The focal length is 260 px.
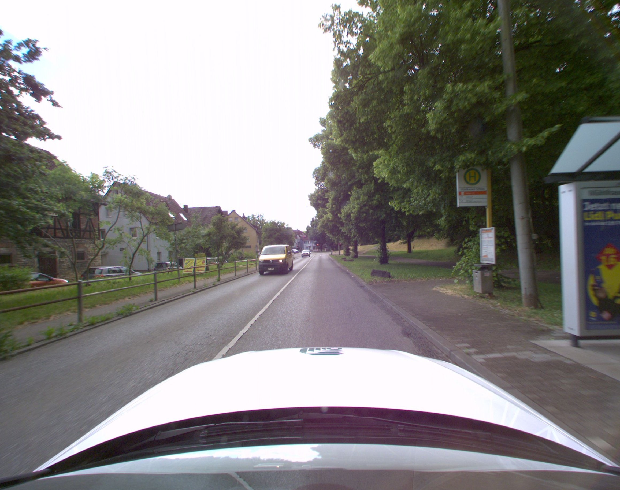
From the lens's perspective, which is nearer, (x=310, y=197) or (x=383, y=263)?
(x=383, y=263)

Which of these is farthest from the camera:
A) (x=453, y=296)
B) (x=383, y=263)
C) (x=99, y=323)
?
(x=383, y=263)

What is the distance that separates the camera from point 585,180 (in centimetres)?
339

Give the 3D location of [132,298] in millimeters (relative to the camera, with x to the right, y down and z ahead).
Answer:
(-5973, 1772, 8890)

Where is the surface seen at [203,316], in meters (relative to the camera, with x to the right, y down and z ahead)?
(-2.55, 1.71, 6.31)

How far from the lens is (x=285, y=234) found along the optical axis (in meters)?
50.8

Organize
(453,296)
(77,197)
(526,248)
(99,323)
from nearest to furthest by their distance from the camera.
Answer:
(526,248) < (99,323) < (453,296) < (77,197)

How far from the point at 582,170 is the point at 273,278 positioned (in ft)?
41.1

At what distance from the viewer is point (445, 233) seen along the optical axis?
22986mm

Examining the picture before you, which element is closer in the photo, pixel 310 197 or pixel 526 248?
pixel 526 248

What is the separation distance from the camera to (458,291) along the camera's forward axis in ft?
24.3

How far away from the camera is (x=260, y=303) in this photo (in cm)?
769

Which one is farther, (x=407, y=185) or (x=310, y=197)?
(x=310, y=197)

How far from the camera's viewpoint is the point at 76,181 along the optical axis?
1063 cm

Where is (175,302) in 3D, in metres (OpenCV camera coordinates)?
(-4.28, 1.81, 8.36)

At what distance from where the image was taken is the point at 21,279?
37.0 ft

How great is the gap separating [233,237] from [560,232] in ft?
76.5

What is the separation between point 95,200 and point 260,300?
25.4 feet

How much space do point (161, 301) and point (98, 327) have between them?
260 cm

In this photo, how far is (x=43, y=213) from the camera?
8096 mm

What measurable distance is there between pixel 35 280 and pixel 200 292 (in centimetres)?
782

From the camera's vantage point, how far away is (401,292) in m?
8.28

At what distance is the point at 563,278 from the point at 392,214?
13.0m
